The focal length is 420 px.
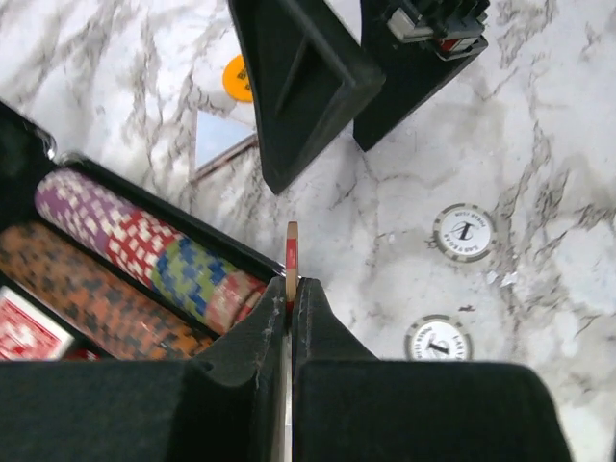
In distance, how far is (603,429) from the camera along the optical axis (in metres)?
0.223

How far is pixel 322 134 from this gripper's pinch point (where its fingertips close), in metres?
0.058

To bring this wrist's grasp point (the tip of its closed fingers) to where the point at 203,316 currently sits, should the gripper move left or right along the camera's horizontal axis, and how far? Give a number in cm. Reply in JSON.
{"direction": "left", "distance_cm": 5.6}

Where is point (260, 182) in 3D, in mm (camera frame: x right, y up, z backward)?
(-35, 36, -309)

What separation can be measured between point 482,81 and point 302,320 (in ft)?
0.914

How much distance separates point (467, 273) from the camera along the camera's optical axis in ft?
0.864

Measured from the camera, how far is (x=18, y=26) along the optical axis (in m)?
0.409

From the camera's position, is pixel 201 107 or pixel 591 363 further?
pixel 201 107

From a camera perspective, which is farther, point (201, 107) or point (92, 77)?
point (92, 77)

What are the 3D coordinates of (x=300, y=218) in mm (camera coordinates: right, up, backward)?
(-5, 8, -294)

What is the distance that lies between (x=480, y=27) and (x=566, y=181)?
0.150 m

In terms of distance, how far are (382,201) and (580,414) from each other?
171 mm

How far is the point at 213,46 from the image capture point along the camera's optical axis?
14.19 inches

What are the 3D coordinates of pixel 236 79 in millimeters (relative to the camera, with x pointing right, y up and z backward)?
(-58, 123, -340)

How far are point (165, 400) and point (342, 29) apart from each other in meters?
0.135

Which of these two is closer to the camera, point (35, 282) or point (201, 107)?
point (35, 282)

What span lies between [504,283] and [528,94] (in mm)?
143

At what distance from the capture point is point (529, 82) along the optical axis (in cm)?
30.1

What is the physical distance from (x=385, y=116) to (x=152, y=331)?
0.589ft

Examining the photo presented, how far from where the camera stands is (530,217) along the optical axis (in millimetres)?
269

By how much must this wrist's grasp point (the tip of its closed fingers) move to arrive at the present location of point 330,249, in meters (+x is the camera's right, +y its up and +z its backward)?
(0.019, 0.008, -0.134)

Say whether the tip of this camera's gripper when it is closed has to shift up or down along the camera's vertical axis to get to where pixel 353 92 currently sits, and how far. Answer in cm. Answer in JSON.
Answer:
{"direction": "up", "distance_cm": 6.5}

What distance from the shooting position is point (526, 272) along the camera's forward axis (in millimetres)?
258

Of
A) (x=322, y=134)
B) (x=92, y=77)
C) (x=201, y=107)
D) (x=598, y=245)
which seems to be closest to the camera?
(x=322, y=134)

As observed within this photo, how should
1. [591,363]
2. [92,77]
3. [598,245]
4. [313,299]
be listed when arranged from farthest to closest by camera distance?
1. [92,77]
2. [598,245]
3. [591,363]
4. [313,299]

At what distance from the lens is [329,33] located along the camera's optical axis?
134 millimetres

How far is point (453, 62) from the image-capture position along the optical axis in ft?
0.676
